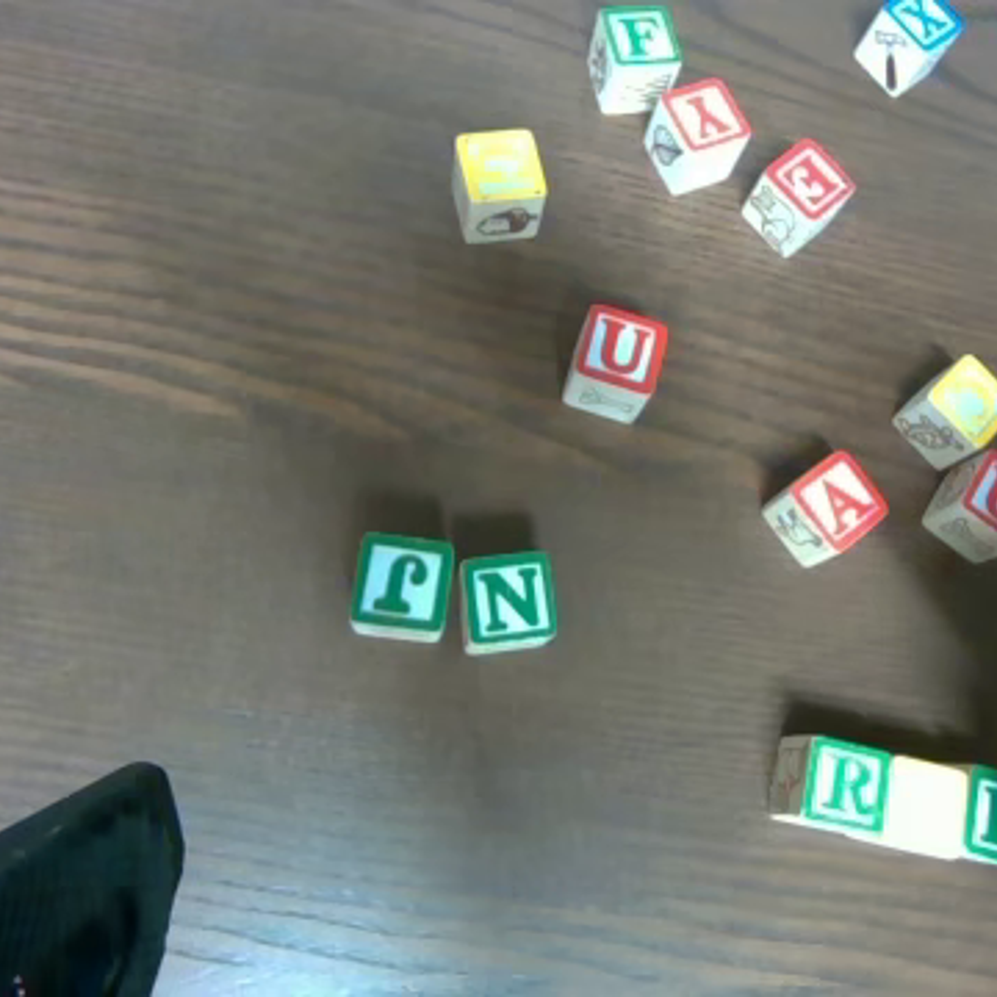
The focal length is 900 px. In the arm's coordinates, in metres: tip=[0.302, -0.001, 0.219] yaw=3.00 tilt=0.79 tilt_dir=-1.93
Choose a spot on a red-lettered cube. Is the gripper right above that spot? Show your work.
Red-lettered cube: pixel (826, 510)
Spot straight below the gripper: (456, 793)
Error right in the image ≈ 0.126 m
Error up in the image ≈ 0.100 m
Image right, in the arm's axes = (cos(yaw), sin(yaw)) = (cos(3.00), sin(3.00)) = (-0.990, 0.141)
Image up, in the arm's axes = (-sin(yaw), cos(yaw)) = (-0.141, -0.990)
Move = error right × image right + error up × image up = 0.126 × (-0.990, 0.141) + 0.100 × (-0.141, -0.990) = (-0.139, -0.081) m
New position = tip + move = (0.302, -0.001) + (-0.139, -0.081) = (0.163, -0.082) m
Length of the move = √((-0.139)² + (-0.081)²) = 0.161 m
Lined up (within 0.02 m)? 0.161 ≥ 0.02, so no
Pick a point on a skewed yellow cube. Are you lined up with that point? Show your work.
Skewed yellow cube: pixel (499, 175)
Spot straight below the gripper: (456, 793)
Error right in the image ≈ 0.000 m
Error up in the image ≈ 0.223 m
Image right, in the arm's axes = (cos(yaw), sin(yaw)) = (cos(3.00), sin(3.00)) = (-0.990, 0.141)
Image up, in the arm's axes = (-sin(yaw), cos(yaw)) = (-0.141, -0.990)
Move = error right × image right + error up × image up = 0.000 × (-0.990, 0.141) + 0.223 × (-0.141, -0.990) = (-0.031, -0.221) m
New position = tip + move = (0.302, -0.001) + (-0.031, -0.221) = (0.271, -0.222) m
Length of the move = √((-0.031)² + (-0.221)²) = 0.223 m
Lined up (within 0.02 m)? 0.223 ≥ 0.02, so no
